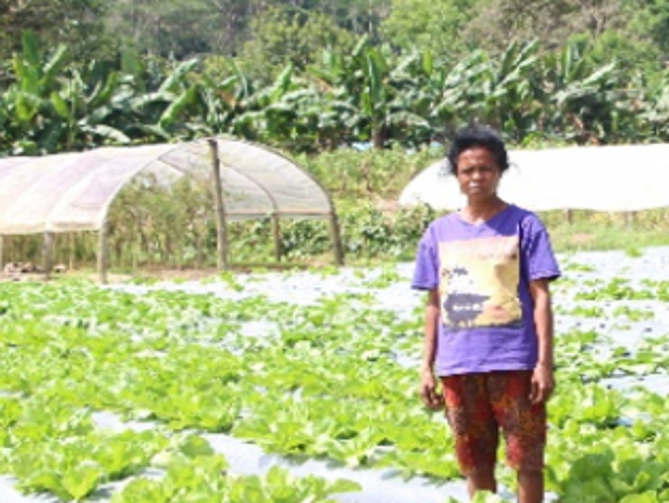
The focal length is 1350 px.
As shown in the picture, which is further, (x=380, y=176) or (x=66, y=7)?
(x=66, y=7)

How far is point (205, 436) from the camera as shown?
662 centimetres

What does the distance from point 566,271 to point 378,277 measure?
2.24m

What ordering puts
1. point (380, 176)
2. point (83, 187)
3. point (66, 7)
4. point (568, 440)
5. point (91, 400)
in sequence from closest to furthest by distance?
point (568, 440)
point (91, 400)
point (83, 187)
point (380, 176)
point (66, 7)

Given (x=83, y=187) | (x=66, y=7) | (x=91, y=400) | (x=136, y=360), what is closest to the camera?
(x=91, y=400)

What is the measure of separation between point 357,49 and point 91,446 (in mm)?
23132

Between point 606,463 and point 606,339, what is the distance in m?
4.77

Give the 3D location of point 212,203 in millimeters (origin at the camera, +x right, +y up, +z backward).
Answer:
(-1812, 714, -20674)

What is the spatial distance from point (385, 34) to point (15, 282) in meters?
38.2

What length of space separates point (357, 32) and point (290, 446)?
6140 centimetres

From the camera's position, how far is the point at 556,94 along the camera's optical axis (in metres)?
30.6

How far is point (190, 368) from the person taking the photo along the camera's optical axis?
821 cm

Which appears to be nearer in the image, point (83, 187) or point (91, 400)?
point (91, 400)

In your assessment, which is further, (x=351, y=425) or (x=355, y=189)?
(x=355, y=189)

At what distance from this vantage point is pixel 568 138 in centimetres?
3125

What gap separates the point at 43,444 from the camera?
608 centimetres

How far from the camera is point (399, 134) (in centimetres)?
2991

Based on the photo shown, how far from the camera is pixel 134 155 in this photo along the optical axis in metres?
19.5

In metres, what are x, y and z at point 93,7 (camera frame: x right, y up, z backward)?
(-6.58, 6.75, -38.54)

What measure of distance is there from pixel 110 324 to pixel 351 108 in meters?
18.0

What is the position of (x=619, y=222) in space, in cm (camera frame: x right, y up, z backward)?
(547, 55, -2555)

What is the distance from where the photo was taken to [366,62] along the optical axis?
2866cm

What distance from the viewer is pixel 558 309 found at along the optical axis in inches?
449
